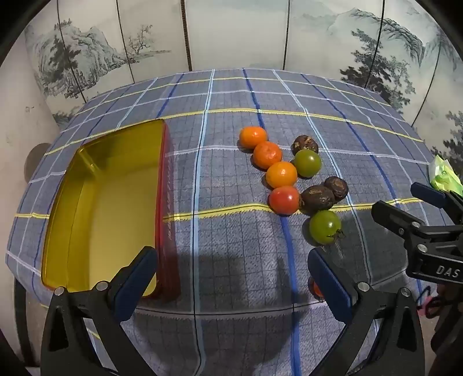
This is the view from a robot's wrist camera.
The real width of the small red tomato located at (283,199) is roughly 32 mm.
The small red tomato located at (283,199) has a depth from the camera of 178 mm.
